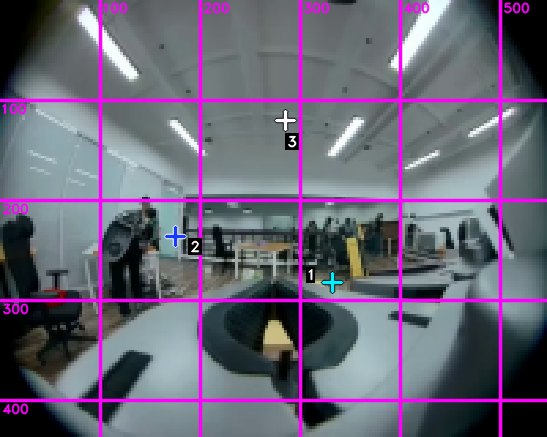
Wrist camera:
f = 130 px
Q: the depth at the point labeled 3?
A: Maybe 2.67 m.
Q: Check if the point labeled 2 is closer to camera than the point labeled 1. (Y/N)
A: N
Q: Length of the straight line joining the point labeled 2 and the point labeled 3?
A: Approximately 4.40 m.
